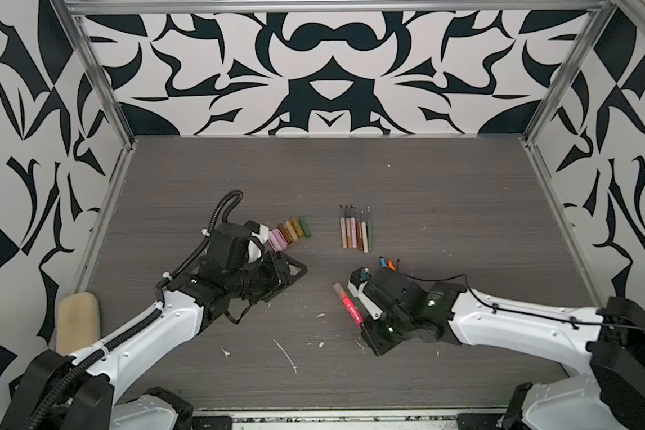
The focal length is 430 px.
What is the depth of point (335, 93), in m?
1.168
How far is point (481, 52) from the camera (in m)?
1.066
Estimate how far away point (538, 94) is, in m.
1.164
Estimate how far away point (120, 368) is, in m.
0.462
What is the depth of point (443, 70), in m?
1.113
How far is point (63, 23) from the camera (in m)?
0.970
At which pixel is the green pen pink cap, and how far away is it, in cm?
(370, 231), 102.4 cm
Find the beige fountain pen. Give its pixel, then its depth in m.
(342, 225), 1.036 m
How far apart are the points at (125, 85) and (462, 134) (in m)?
0.964
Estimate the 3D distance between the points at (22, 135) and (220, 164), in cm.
48.0
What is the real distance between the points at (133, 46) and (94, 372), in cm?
81.5
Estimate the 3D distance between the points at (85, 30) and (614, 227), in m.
1.287
